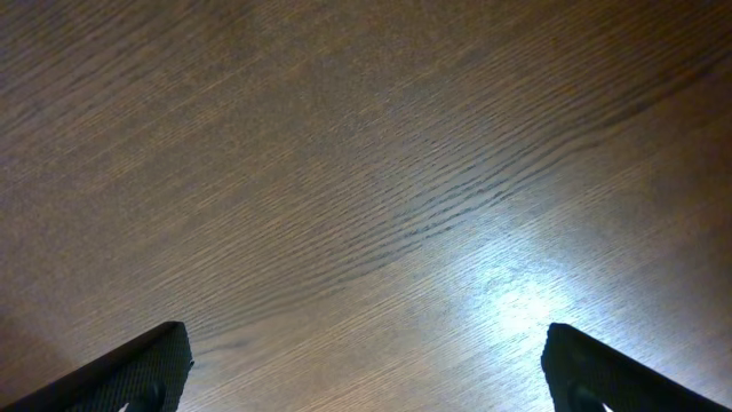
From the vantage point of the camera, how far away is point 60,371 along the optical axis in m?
0.25

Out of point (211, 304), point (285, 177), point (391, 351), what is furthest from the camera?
point (391, 351)

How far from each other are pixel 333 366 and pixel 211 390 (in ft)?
0.29

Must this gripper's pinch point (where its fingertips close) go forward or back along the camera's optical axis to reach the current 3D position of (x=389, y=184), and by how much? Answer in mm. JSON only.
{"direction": "forward", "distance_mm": 136}

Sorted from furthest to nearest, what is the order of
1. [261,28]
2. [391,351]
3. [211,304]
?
[391,351], [211,304], [261,28]

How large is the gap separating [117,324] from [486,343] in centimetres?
25.6

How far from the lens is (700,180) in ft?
0.82

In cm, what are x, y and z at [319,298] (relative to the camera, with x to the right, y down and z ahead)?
(-2.9, 6.3, 25.0)

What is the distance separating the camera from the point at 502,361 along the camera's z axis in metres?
0.28

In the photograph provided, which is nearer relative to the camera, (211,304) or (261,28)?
(261,28)

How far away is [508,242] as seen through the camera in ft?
0.82

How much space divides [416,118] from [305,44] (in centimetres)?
7.5

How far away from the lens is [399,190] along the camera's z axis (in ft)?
0.76

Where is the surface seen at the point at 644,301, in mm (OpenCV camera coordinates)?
(211, 73, 276)

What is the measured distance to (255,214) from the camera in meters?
0.23

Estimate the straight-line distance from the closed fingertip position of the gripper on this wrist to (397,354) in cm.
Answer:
19.1

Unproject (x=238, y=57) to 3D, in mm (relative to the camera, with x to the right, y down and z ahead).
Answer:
(-68, -80, 202)

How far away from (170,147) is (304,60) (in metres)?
0.09

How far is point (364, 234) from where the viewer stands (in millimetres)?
239

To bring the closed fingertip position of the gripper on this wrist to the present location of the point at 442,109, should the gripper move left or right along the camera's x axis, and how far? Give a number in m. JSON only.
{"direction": "right", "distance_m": 0.047}

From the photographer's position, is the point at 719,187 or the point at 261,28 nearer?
the point at 261,28

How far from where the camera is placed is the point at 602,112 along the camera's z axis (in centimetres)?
22.9

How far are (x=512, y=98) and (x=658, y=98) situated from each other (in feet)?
0.31

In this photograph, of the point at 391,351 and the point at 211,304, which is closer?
the point at 211,304

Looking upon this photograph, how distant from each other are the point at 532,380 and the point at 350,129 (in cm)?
23.9

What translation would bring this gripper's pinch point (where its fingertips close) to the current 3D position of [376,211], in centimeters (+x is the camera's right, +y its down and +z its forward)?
(0.9, -3.1, 14.0)

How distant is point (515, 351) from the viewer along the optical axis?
0.912 ft
